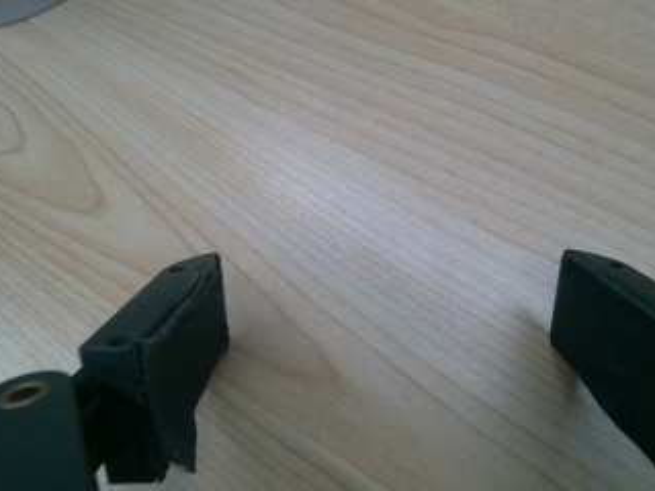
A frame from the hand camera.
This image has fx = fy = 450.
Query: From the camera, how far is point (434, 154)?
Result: It's 12.9 centimeters away.
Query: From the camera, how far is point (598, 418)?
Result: It's 9.2 centimeters away.
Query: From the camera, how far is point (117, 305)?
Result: It's 11.1 centimeters away.
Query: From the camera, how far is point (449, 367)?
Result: It's 9.9 centimeters away.
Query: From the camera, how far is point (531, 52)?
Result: It's 14.9 centimeters away.
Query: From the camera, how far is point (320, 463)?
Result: It's 9.1 centimeters away.
